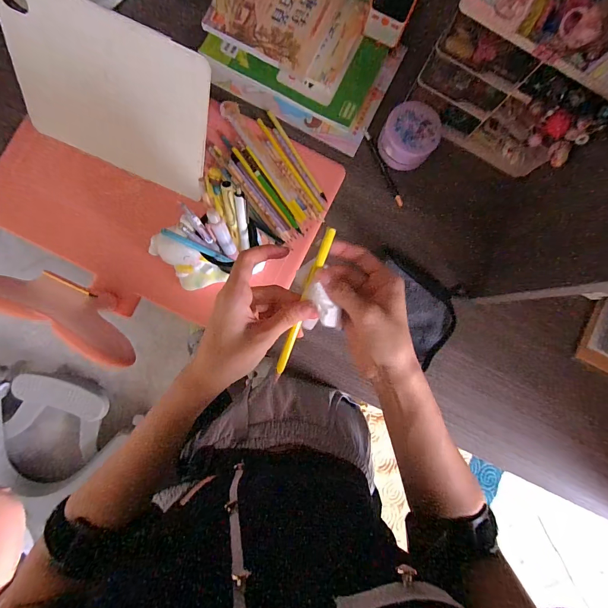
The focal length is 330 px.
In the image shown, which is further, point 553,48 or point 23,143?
point 23,143

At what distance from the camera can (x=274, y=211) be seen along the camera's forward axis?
0.50 metres

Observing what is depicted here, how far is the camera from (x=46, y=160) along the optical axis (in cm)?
49.4

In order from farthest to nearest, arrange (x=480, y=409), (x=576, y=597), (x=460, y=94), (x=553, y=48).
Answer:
1. (x=576, y=597)
2. (x=480, y=409)
3. (x=460, y=94)
4. (x=553, y=48)

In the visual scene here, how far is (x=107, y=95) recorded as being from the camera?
43.2 centimetres

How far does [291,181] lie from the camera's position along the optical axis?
0.51 m

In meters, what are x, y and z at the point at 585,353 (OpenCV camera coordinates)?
(0.463, 0.082, 0.544)

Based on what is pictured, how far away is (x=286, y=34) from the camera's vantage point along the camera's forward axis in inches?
19.25

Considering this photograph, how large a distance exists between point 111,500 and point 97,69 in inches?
18.98

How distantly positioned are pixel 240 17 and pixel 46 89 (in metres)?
0.29

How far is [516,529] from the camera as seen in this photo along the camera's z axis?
796mm

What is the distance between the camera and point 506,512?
801 millimetres

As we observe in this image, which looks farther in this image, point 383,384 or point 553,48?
point 553,48

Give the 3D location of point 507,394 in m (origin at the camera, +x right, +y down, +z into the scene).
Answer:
(0.332, 0.147, 0.538)

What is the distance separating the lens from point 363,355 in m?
0.28

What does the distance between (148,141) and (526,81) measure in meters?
0.49

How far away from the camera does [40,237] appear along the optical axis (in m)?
0.49

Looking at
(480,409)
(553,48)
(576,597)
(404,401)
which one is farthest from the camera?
(576,597)

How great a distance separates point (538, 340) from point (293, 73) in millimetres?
572

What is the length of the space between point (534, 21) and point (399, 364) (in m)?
0.41

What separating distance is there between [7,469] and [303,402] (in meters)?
1.20

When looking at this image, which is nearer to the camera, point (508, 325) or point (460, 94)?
point (460, 94)

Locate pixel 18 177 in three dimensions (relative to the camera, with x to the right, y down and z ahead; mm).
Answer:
(-422, -187, 487)
